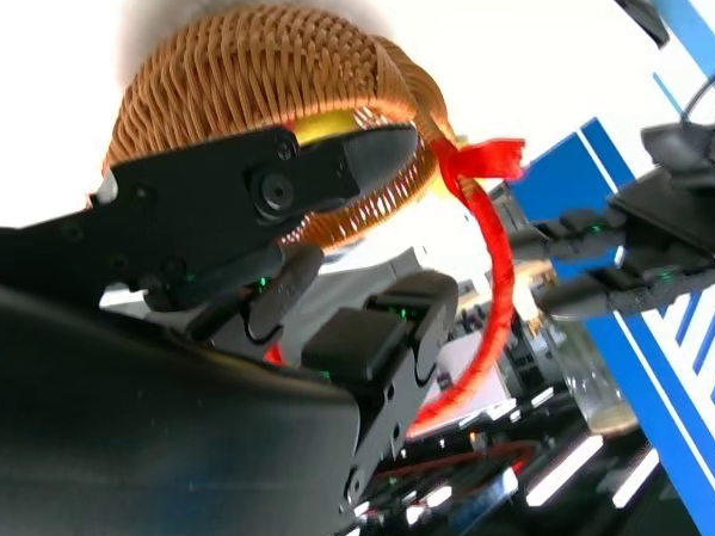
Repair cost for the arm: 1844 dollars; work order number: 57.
**From the camera's point of view, which is nearer: the point at (148, 164) or the point at (692, 485)? Reply in plain English.**
From the camera's viewpoint, the closer of the point at (148, 164) and the point at (692, 485) is the point at (148, 164).

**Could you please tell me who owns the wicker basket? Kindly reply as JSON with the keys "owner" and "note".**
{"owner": null, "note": "The photo can't show who owns the basket."}

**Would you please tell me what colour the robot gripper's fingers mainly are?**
Mainly black

**What's the distance to the point at (543, 76) from the camera position? Reply in plain English.**
The photo places the point at (543, 76) at a depth of 0.455 metres.

**what depth is the point at (365, 529) at
Reply in plain English.**
From where the picture was taken, the point at (365, 529) is about 4.457 metres away.

**Would you say the basket @ (216, 86) or the point at (71, 229) is farther from the camera? Reply in plain English.**
Looking at the basket @ (216, 86) and the point at (71, 229), the one further back is the basket @ (216, 86).

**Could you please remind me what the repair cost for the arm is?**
The repair cost for the arm is 1844 dollars.

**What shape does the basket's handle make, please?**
A curved arc

